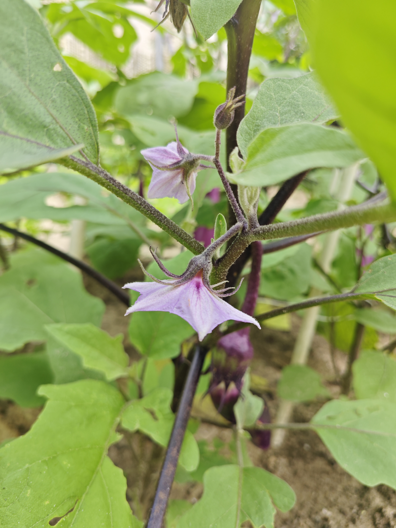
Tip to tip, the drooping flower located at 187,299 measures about 5 centimetres.
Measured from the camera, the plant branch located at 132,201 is 16 centimetres away.
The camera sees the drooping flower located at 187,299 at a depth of 15 centimetres.
